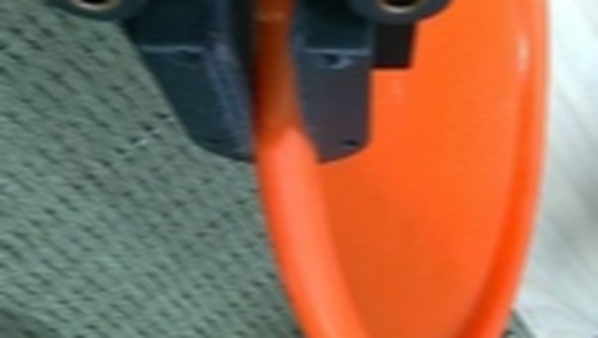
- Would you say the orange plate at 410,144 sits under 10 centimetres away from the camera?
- Nope.
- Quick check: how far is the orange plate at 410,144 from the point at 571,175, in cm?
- Roughly 32.3 centimetres.
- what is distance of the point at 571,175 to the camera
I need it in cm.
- Roughly 47.1 centimetres.
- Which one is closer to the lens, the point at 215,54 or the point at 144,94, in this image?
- The point at 215,54.
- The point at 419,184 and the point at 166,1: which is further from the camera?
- The point at 419,184.
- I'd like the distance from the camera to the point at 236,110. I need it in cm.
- Roughly 8.8 centimetres.
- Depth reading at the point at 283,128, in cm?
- Roughly 9.3 centimetres.
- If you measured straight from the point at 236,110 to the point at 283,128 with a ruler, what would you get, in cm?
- Roughly 0.8 centimetres.
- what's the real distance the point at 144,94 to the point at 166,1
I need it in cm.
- Roughly 28.7 centimetres.
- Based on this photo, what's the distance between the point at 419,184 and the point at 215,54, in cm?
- Roughly 12.9 centimetres.
